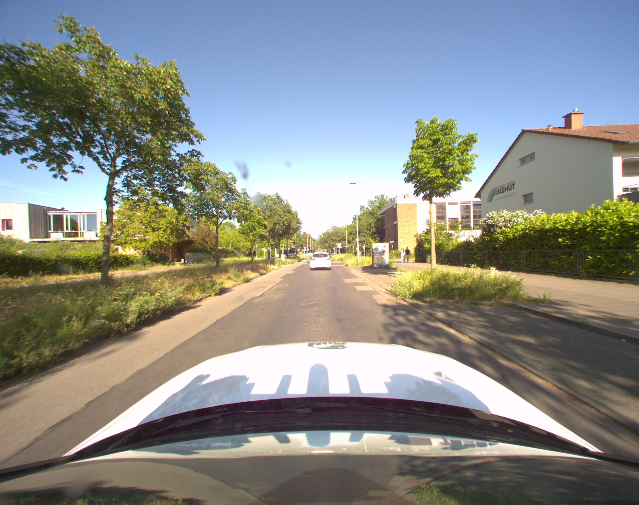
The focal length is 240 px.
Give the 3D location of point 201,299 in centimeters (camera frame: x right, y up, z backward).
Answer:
(-444, -172, -868)

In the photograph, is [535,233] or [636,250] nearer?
[636,250]

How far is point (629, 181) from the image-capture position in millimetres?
12703

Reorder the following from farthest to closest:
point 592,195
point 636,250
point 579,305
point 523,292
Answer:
point 592,195
point 636,250
point 523,292
point 579,305

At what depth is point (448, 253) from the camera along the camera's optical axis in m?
18.4

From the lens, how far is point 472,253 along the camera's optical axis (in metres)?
15.7

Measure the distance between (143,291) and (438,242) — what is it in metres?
20.5

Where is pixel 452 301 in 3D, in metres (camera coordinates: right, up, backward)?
(3.51, -1.37, -6.55)

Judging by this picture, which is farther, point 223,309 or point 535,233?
point 535,233

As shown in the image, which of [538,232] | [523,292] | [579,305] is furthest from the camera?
[538,232]

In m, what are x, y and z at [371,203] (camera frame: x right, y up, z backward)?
(12.48, 12.37, -63.28)

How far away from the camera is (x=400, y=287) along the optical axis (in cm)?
831

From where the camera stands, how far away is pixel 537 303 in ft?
18.6

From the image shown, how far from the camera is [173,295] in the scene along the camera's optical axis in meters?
6.43

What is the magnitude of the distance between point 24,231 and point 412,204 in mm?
52765

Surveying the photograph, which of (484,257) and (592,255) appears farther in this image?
(484,257)

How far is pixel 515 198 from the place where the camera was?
58.2 feet

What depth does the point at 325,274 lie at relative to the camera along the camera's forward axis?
16082 mm

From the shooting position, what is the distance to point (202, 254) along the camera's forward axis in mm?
33149

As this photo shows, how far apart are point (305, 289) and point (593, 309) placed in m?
8.06

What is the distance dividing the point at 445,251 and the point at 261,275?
14.1 metres

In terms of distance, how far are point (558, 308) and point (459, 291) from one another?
6.56ft

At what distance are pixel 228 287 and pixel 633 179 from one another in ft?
70.9
